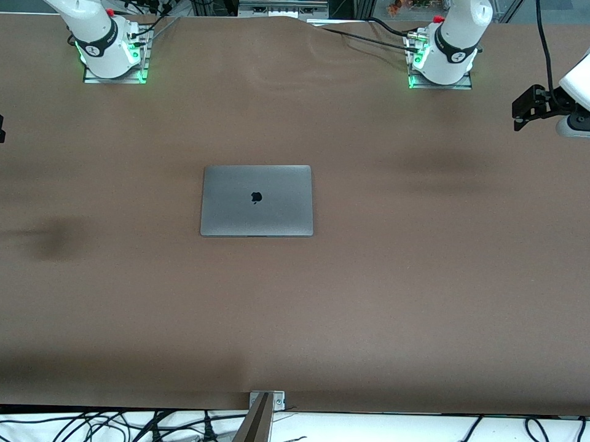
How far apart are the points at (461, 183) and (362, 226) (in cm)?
31.8
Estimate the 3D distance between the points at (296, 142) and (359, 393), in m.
0.701
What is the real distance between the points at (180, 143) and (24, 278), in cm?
55.2
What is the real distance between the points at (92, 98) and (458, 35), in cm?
107.7
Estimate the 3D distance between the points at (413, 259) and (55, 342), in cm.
94.5
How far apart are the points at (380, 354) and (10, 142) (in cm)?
120.3
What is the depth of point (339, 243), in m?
1.084
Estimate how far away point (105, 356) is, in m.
0.991
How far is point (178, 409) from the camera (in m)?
0.962
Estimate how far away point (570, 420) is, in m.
0.954
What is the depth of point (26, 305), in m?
1.029
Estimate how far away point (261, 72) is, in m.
1.251
